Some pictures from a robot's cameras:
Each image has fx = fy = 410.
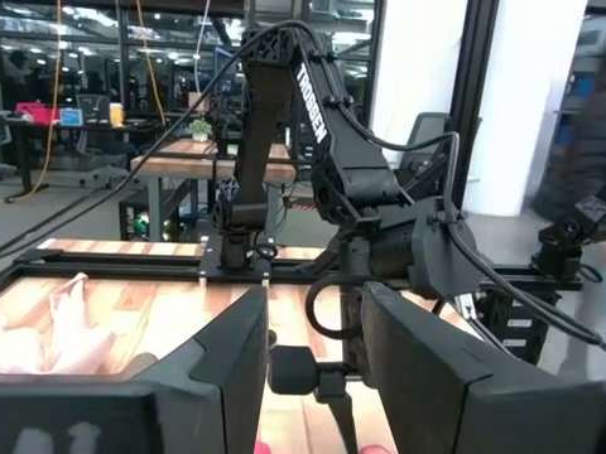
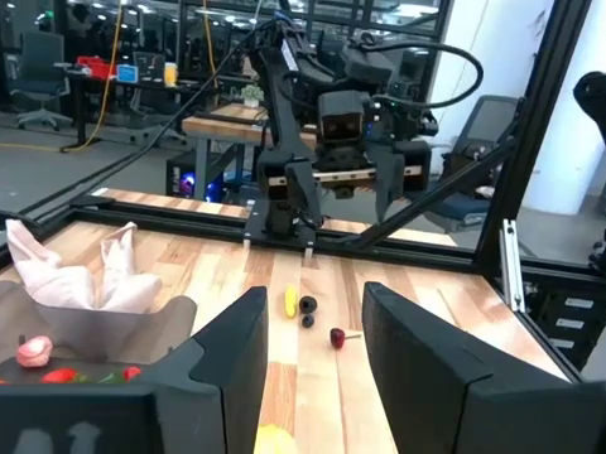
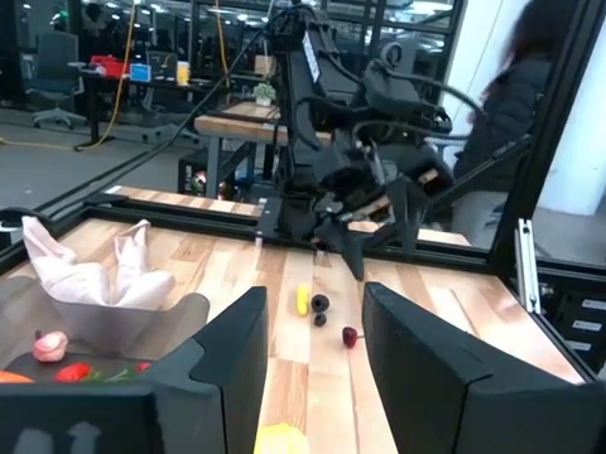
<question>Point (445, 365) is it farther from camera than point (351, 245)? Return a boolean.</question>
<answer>False</answer>
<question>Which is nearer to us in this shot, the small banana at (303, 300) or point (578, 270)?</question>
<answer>The small banana at (303, 300).</answer>
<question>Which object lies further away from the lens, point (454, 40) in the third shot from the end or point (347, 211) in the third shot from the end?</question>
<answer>Point (454, 40) in the third shot from the end.</answer>
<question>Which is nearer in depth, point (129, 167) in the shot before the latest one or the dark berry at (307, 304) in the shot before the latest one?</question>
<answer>The dark berry at (307, 304) in the shot before the latest one.</answer>
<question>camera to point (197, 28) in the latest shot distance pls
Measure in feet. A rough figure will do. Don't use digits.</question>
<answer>Thirteen feet.</answer>
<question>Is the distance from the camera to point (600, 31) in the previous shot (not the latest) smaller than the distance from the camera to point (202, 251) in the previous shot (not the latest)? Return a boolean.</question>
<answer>False</answer>
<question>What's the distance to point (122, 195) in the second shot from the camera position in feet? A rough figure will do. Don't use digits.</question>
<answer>Three feet.</answer>
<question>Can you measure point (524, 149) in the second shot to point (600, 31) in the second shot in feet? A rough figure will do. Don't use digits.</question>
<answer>Fourteen feet.</answer>
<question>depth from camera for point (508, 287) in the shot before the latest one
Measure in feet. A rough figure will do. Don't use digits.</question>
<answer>Two feet.</answer>
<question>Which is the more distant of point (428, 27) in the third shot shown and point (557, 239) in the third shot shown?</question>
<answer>Point (428, 27) in the third shot shown.</answer>
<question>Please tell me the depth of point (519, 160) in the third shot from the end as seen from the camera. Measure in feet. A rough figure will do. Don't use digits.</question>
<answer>Fourteen feet.</answer>
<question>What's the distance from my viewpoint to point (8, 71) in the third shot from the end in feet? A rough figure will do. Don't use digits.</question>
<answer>Thirteen feet.</answer>
